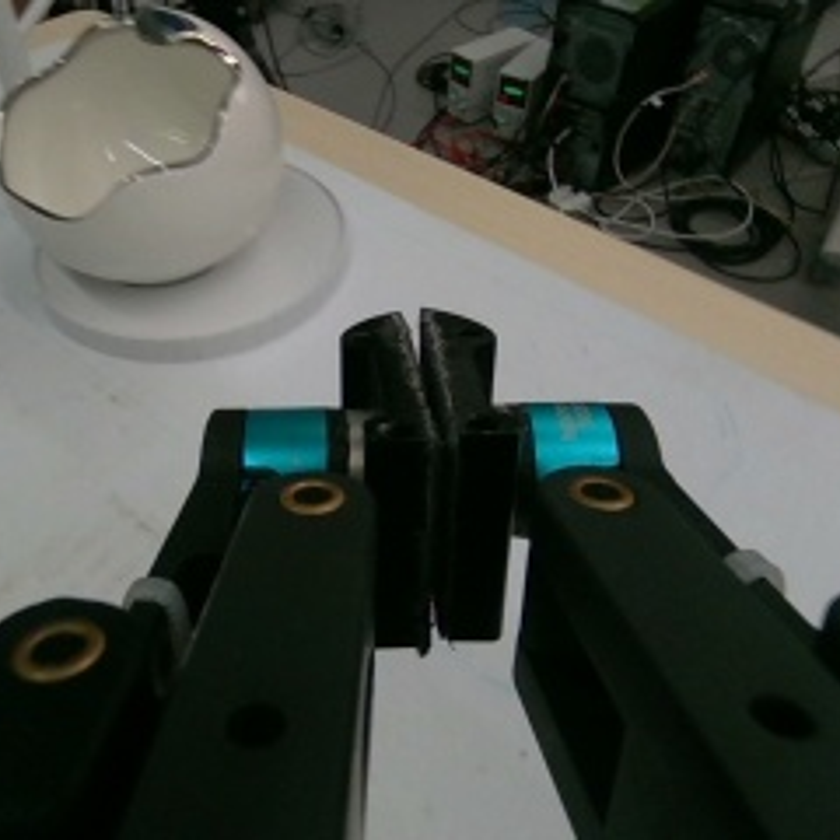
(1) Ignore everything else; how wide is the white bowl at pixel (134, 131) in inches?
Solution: Approximately 4.8 inches
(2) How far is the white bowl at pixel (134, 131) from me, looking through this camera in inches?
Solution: Approximately 15.6 inches
